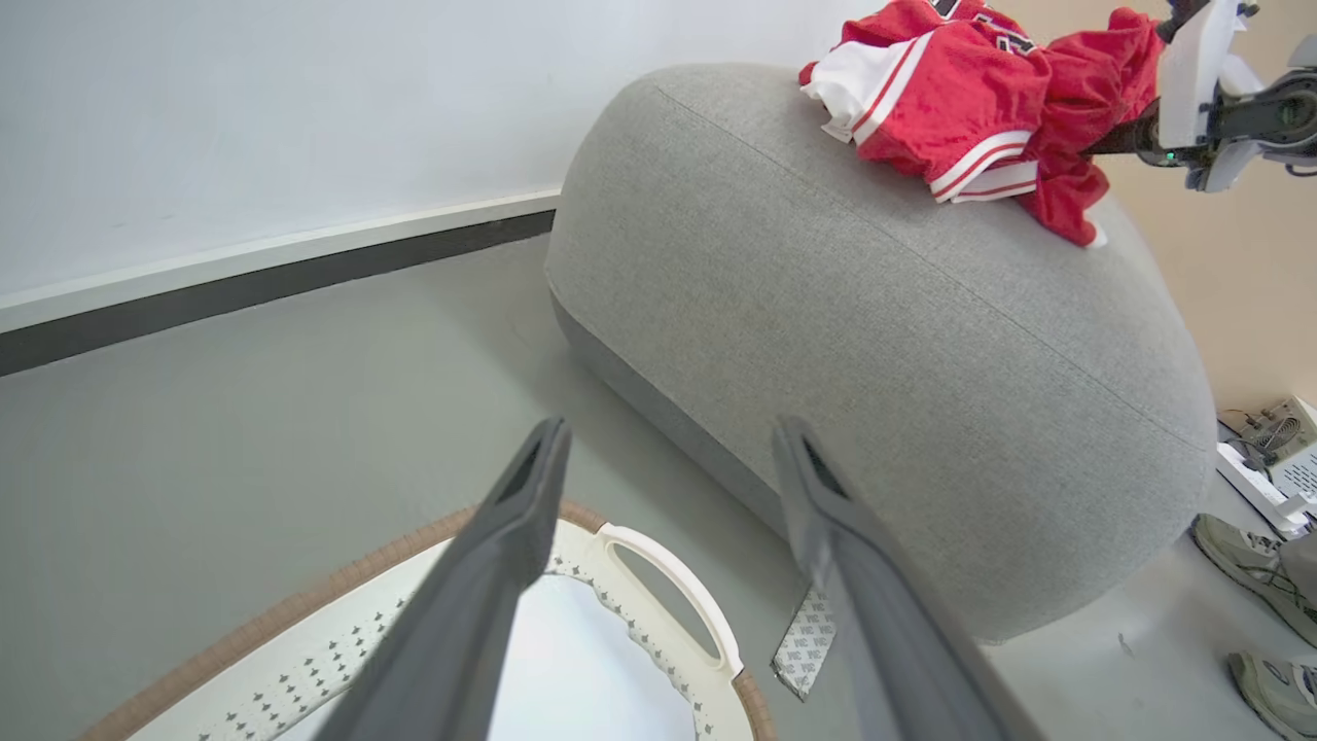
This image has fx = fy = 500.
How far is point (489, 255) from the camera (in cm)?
71.3
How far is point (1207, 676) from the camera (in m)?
0.634
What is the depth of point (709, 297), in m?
0.406
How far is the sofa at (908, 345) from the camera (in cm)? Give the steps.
Real span ≈ 53.5 cm
Edges: (571, 167), (1202, 501)
Span in the image = √((1202 − 571)² + (501 − 167)²) = 714 px
Depth = focal length × real span / span in the image = 500 × 53.5 / 714 = 37.5 cm
